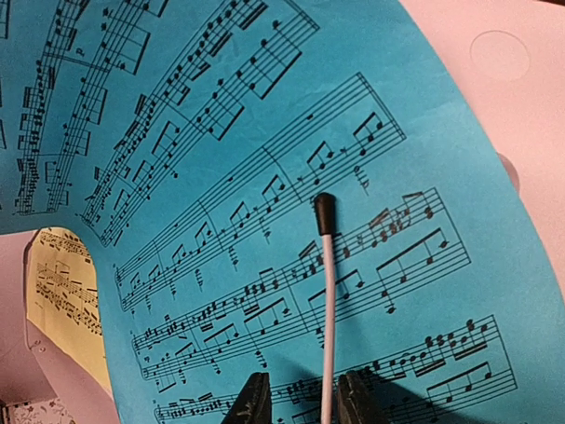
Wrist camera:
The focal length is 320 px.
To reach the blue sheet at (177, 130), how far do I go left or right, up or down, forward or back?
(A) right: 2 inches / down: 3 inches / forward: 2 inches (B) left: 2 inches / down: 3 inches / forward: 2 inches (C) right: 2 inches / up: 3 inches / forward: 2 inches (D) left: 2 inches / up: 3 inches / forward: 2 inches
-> (D)
